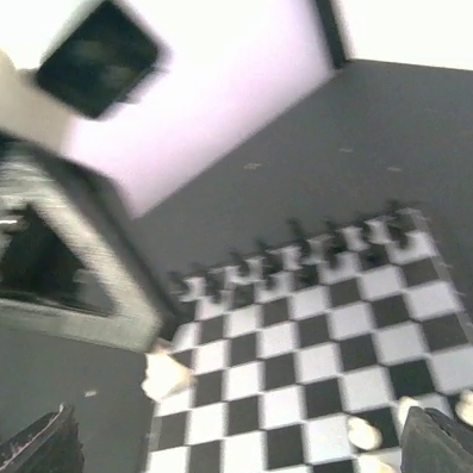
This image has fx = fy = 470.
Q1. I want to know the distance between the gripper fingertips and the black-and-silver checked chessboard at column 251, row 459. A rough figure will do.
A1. 26 centimeters

